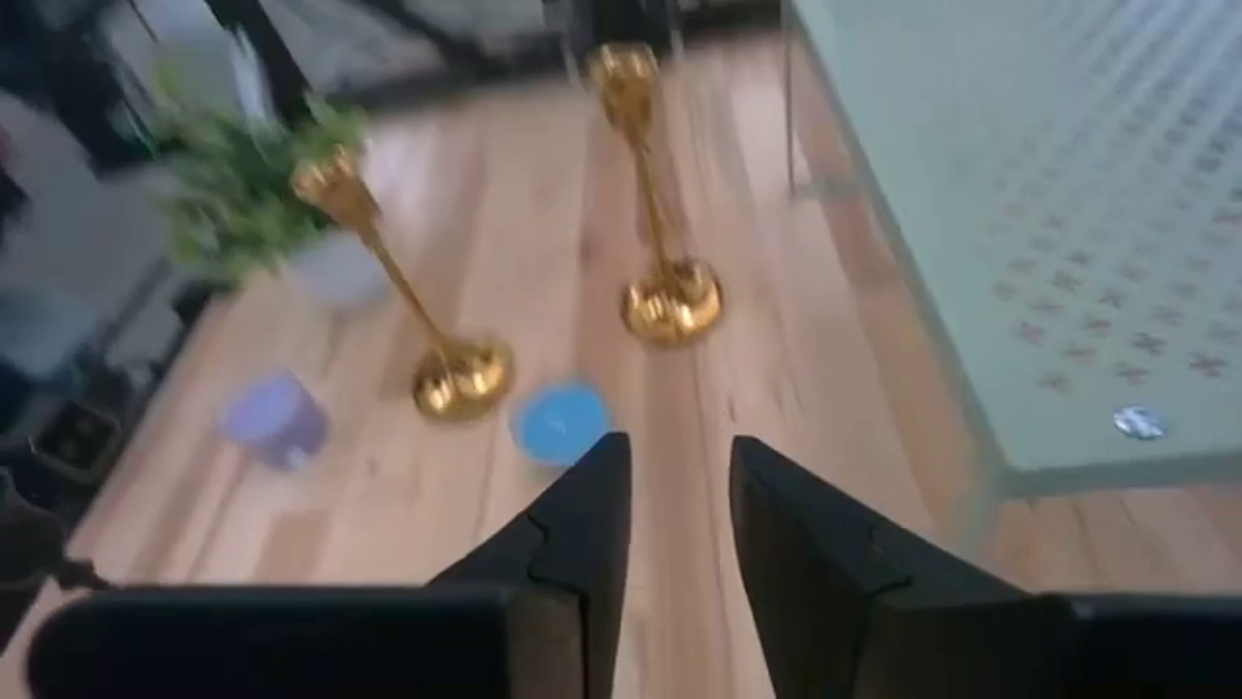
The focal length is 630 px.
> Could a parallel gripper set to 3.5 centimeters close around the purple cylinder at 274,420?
Nope.
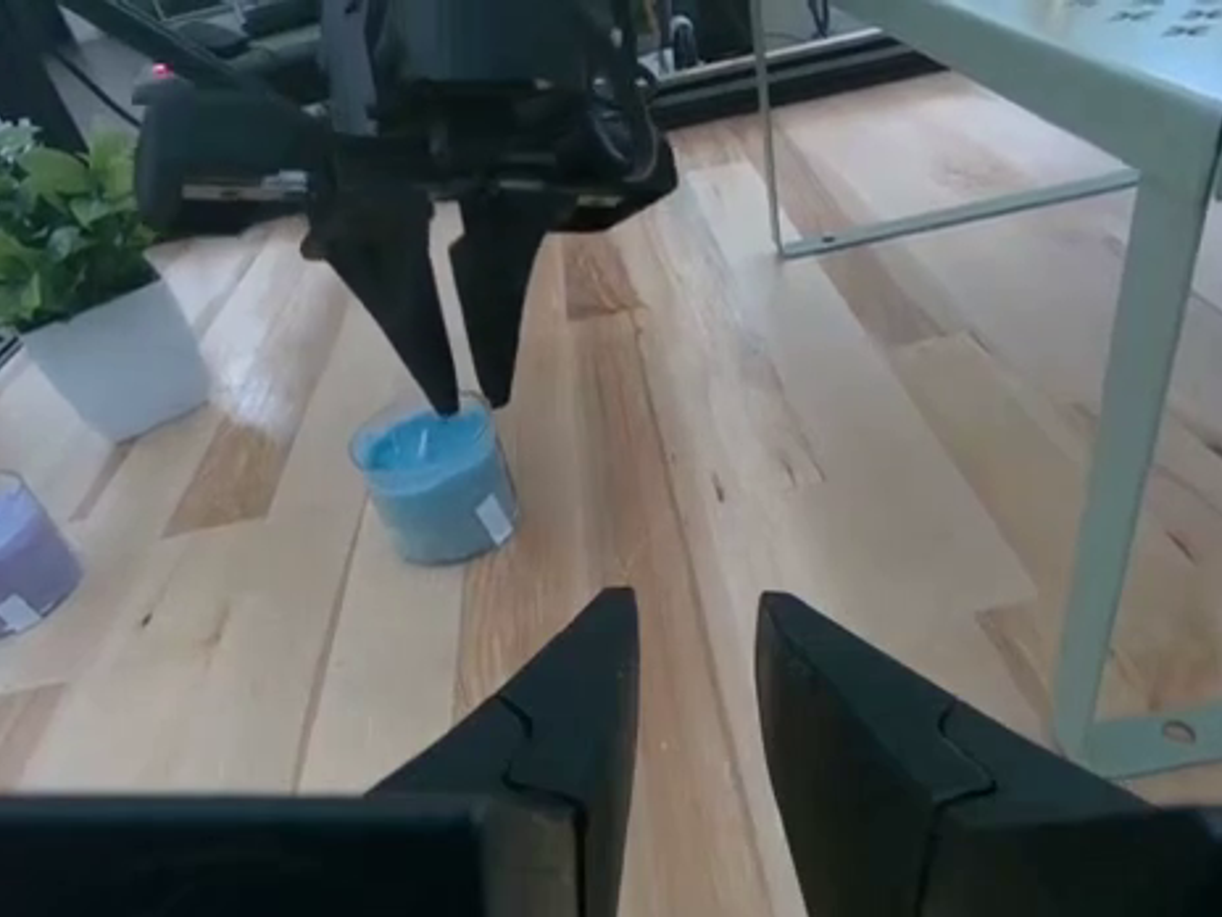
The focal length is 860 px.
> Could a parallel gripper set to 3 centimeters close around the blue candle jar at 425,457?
Nope.
